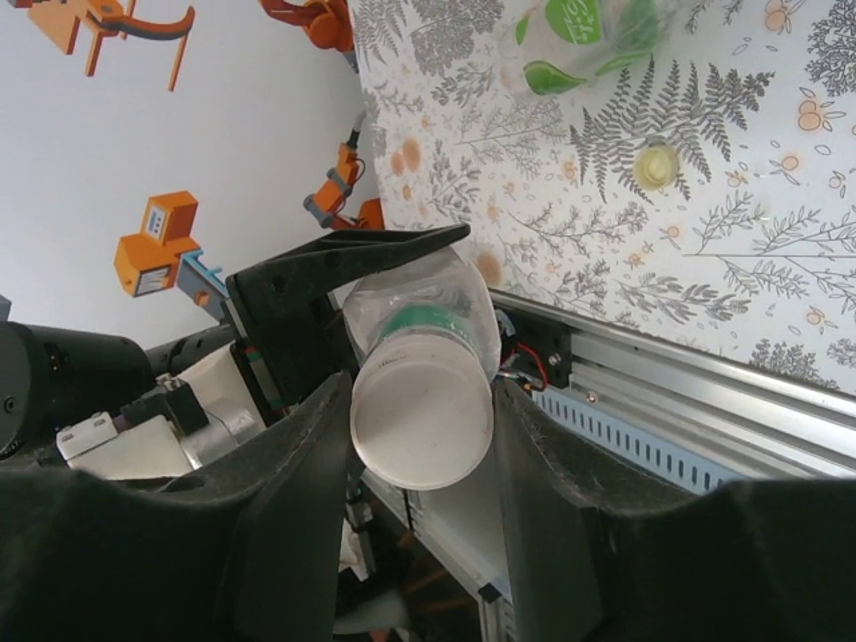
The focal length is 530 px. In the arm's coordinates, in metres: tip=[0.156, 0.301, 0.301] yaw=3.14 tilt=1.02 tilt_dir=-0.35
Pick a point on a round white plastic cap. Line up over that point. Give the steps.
Round white plastic cap: pixel (420, 417)
Going straight down, the gripper lands: right of the picture
Error right in the picture ≈ 0.013 m, ignoring height (the point only appears left of the landing spot because of the viewpoint)
Error up in the picture ≈ 0.003 m
Picture right, in the arm's axes = (cos(yaw), sin(yaw)) = (cos(3.14), sin(3.14)) = (-1.000, 0.002)
Picture up, in the arm's axes = (-sin(yaw), cos(yaw)) = (-0.002, -1.000)
Move = error right · picture right + error up · picture up = 0.013 · (-1.000, 0.002) + 0.003 · (-0.002, -1.000) = (-0.013, -0.003) m
Target = tip + move = (0.156, 0.301) + (-0.013, -0.003) = (0.143, 0.298) m
Distance to move = √((-0.013)² + (-0.003)²) = 0.013 m
Already lined up (within 0.02 m)? 0.013 < 0.02, so yes
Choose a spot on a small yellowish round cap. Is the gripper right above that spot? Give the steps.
Small yellowish round cap: pixel (656, 166)
Going straight down, the gripper lands: right of the picture
Error right in the picture ≈ -0.134 m
Error up in the picture ≈ -0.017 m
Picture right, in the arm's axes = (cos(yaw), sin(yaw)) = (cos(3.14), sin(3.14)) = (-1.000, 0.002)
Picture up, in the arm's axes = (-sin(yaw), cos(yaw)) = (-0.002, -1.000)
Move = error right · picture right + error up · picture up = -0.134 · (-1.000, 0.002) + (-0.017) · (-0.002, -1.000) = (0.134, 0.017) m
Target = tip + move = (0.156, 0.301) + (0.134, 0.017) = (0.290, 0.318) m
Distance to move = √(0.134² + 0.017²) = 0.135 m
Lined up (within 0.02 m)? 0.135 ≥ 0.02, so no
